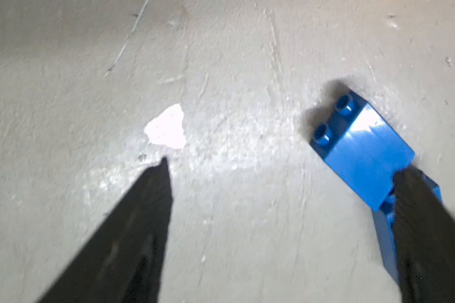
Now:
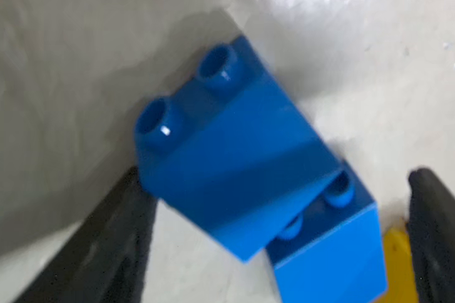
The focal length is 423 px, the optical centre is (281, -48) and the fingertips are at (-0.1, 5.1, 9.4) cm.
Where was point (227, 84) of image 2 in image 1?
[349, 112]
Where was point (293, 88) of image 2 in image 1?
[386, 118]
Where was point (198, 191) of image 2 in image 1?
[344, 170]
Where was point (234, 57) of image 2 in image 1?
[351, 98]
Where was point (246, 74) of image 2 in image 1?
[356, 106]
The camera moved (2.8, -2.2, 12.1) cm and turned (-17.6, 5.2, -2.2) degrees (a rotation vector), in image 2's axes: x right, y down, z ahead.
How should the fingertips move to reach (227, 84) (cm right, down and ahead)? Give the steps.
Same point in image 1: (349, 112)
Lens distortion: small, but non-square pixels can throw off triangulation
Estimated depth ≈ 8.6 cm
Right of the camera ≈ -1.1 cm
Down from the camera ≈ 2.5 cm
Offset = (right, down, depth) − fingertips = (-1.1, 2.5, 8.6) − (-0.1, 5.1, 9.4) = (-1.0, -2.6, -0.8) cm
Between the fingers? no
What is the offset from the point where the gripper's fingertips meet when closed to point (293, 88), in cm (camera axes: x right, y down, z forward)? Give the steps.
Same point in image 1: (386, 118)
Lens distortion: small, but non-square pixels can throw off triangulation
Estimated depth ≈ 11.0 cm
Right of the camera ≈ 0.3 cm
Down from the camera ≈ 3.3 cm
Offset = (right, down, depth) − fingertips = (0.3, 3.3, 11.0) − (-0.1, 5.1, 9.4) = (0.4, -1.8, 1.6) cm
Between the fingers? no
